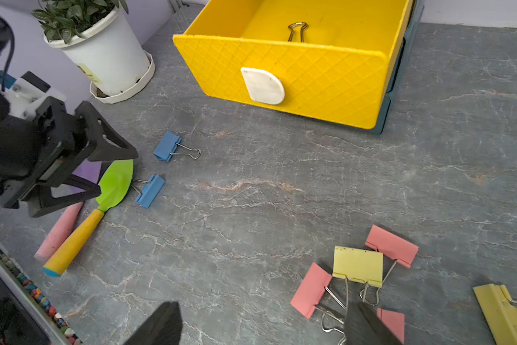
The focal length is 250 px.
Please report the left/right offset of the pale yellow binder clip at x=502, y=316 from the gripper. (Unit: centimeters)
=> 22.3cm to the right
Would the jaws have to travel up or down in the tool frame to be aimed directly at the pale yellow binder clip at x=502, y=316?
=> down
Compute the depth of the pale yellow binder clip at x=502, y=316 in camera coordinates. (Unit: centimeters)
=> 22.9cm
